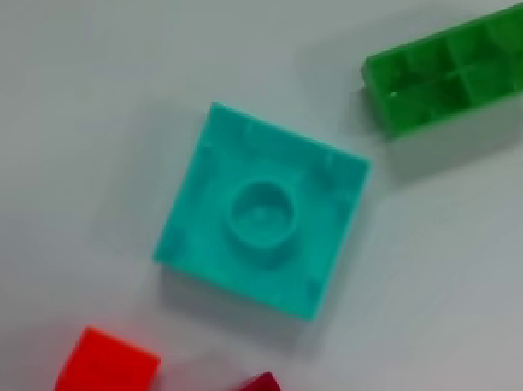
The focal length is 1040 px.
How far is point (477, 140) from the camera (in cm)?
20.3
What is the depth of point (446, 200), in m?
0.202
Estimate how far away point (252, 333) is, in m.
0.199
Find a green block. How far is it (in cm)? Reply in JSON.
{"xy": [489, 60], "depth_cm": 19.6}
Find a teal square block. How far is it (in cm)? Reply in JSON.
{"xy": [265, 205], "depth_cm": 19.6}
